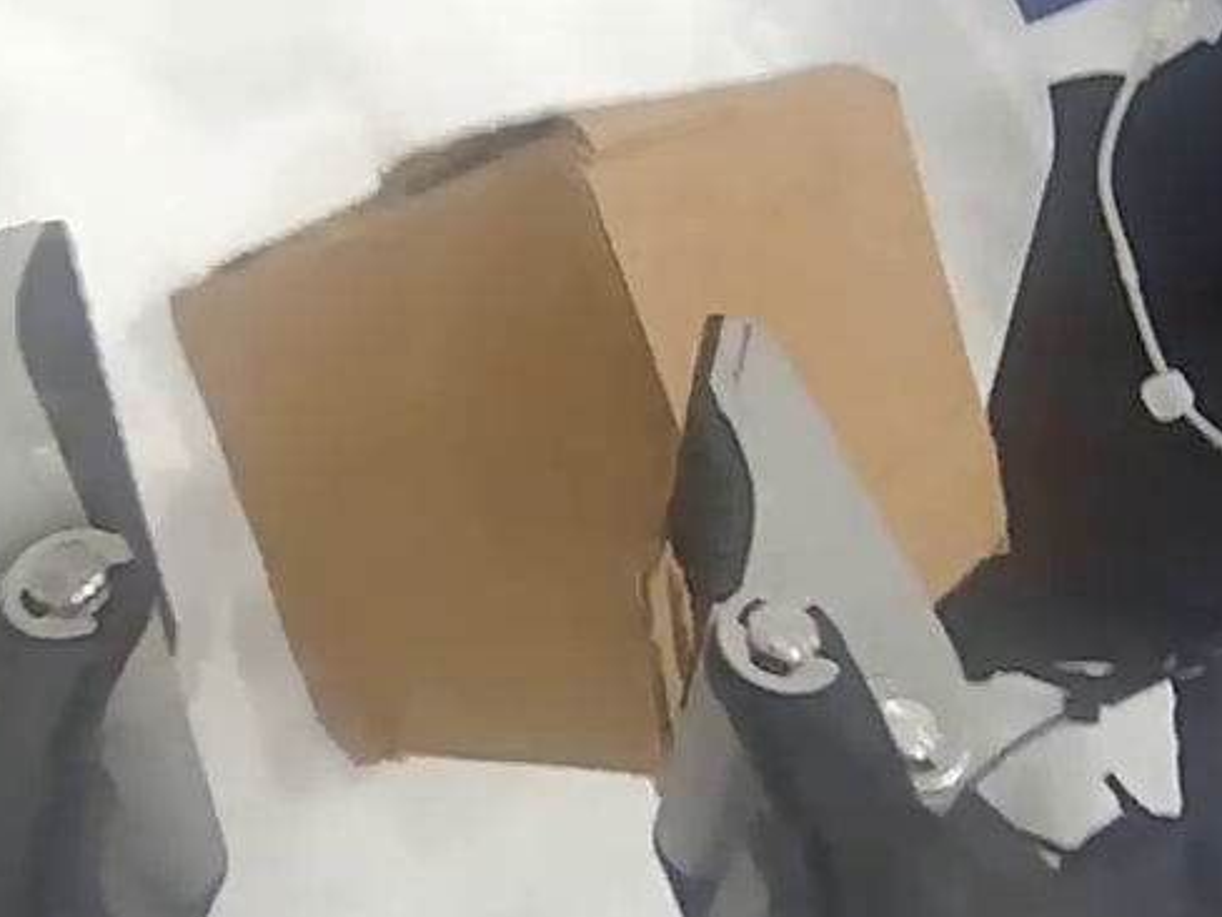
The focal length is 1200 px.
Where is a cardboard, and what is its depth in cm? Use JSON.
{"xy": [446, 379], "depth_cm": 15.5}
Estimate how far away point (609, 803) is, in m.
0.231
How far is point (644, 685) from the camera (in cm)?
14.9
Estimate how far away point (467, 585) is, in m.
0.163
